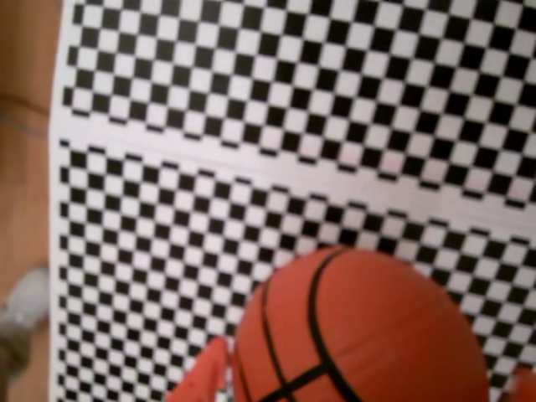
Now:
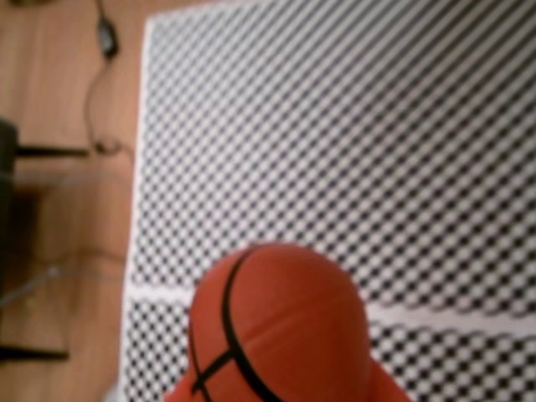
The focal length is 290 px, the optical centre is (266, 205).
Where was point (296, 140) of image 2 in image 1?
out of view
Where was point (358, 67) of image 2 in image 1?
out of view
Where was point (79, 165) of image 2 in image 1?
out of view
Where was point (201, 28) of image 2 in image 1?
out of view
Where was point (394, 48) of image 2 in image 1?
out of view
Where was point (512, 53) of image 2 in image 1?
out of view
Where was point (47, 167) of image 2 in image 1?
out of view
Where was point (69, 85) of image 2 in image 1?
out of view
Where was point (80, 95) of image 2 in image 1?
out of view
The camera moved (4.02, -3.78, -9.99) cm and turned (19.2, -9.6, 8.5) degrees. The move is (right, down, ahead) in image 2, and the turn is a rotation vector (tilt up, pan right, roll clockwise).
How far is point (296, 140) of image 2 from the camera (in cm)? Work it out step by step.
Match in image 1: out of view, so can't triangulate
Depth by eye ≈ 19.4 cm
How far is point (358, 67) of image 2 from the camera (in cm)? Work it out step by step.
Match in image 1: out of view, so can't triangulate
Depth by eye ≈ 18.5 cm
